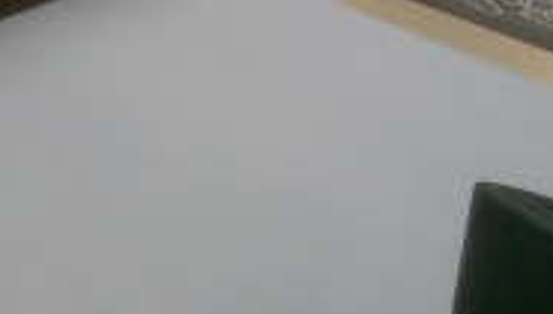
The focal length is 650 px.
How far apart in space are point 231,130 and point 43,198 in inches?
4.48

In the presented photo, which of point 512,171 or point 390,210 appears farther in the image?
point 512,171

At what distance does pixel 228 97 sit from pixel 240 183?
7.8 cm

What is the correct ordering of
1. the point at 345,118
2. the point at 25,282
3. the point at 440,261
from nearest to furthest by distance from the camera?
the point at 25,282, the point at 440,261, the point at 345,118

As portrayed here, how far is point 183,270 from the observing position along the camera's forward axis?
276mm

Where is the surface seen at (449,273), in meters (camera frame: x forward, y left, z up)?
(0.303, -0.074, -0.051)

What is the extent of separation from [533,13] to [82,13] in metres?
2.169

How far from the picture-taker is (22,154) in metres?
0.317

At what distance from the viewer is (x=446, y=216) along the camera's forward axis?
1.096 ft

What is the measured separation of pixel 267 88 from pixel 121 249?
160 mm

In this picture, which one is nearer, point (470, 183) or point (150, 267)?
point (150, 267)

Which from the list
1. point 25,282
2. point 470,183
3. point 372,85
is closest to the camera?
point 25,282

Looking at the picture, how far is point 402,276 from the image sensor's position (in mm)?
296

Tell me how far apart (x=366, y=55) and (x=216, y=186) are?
0.579 feet

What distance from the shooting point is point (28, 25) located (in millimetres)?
423

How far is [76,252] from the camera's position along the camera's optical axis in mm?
273

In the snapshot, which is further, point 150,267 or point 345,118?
point 345,118

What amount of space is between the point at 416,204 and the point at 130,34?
0.219 metres

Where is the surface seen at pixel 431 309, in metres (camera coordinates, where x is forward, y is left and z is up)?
(0.285, -0.062, -0.063)

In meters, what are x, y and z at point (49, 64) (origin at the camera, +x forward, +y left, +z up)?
(0.389, 0.141, 0.058)

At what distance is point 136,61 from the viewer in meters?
0.405

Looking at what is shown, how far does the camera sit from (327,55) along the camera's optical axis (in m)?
0.445

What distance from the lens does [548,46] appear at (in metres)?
2.156
